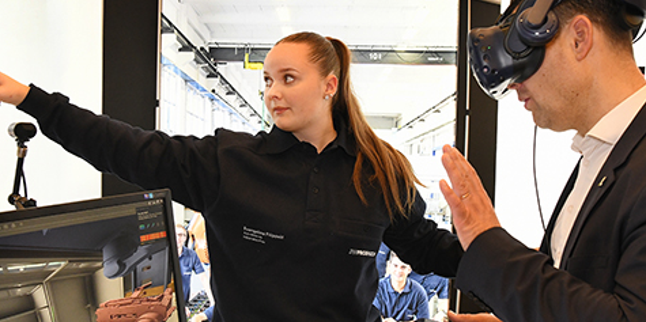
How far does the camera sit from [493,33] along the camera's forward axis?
1110mm

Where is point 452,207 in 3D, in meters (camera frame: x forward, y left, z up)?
(1.01, -0.22, -0.08)

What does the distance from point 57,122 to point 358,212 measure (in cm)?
77

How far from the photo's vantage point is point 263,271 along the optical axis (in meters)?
1.48

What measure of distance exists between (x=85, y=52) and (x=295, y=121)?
1423 millimetres

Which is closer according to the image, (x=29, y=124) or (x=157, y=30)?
(x=29, y=124)

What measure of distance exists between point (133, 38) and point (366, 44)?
1.12 metres

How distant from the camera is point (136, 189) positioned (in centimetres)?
282

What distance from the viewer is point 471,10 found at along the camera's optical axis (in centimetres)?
308

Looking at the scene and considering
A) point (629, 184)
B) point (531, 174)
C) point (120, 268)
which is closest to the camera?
point (629, 184)

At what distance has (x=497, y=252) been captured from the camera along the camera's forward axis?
93 centimetres

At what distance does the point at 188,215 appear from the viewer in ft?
11.0

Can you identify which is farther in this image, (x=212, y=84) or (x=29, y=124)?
(x=212, y=84)

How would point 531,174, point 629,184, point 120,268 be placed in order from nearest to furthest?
point 629,184, point 120,268, point 531,174

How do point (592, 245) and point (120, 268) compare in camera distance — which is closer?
point (592, 245)

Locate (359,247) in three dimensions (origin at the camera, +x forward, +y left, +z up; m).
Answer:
(1.54, -0.09, -0.22)

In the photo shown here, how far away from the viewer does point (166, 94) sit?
2907 millimetres

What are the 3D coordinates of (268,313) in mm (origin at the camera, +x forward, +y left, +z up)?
(1471, 135, -377)

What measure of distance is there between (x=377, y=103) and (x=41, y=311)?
199cm

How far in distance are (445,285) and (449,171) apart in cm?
225

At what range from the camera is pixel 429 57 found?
290 cm

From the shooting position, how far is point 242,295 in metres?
1.50

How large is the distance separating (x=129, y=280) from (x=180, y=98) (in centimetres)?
198
